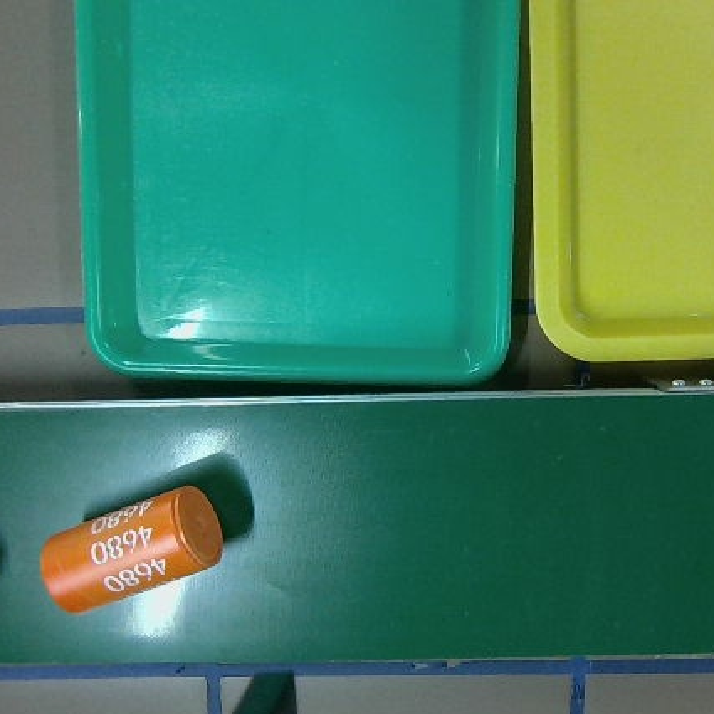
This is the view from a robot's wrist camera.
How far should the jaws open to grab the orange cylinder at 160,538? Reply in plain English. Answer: In reality, the orange cylinder at 160,538 is 4.5 centimetres wide.
